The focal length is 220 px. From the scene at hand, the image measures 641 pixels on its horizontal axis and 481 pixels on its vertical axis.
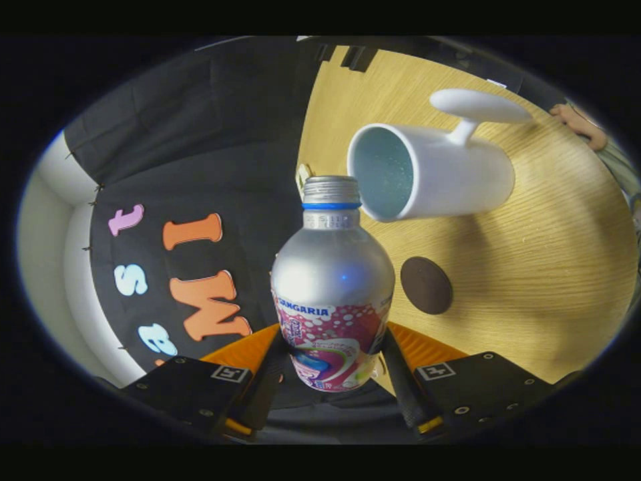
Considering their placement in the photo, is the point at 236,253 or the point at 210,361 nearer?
the point at 210,361

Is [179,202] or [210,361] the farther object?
[179,202]

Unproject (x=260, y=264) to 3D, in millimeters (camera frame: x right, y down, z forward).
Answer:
(-184, 81, 644)

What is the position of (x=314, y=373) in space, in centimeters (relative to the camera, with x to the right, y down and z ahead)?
(-0.4, 9.0, 10.7)

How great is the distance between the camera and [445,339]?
7.05 inches

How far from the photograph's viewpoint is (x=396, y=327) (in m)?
0.119

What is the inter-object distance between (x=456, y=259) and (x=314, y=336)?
0.431 ft

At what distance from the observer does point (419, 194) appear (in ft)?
0.285

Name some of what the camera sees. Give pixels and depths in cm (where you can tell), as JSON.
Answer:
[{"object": "wooden worktop", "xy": [528, 267]}, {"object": "white cup", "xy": [435, 172], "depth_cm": 8.2}, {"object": "bottle", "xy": [332, 284], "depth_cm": 8.8}, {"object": "dark round coaster", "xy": [426, 285]}]

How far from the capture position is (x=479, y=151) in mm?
83

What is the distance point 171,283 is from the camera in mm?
574

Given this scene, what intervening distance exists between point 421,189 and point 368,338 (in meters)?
0.087

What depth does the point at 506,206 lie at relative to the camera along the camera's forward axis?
0.328 ft

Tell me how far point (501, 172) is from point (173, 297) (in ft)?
2.627

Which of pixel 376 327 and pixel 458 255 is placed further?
pixel 458 255

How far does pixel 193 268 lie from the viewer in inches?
23.35

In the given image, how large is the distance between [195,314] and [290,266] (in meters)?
0.683

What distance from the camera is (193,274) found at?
59.1 centimetres
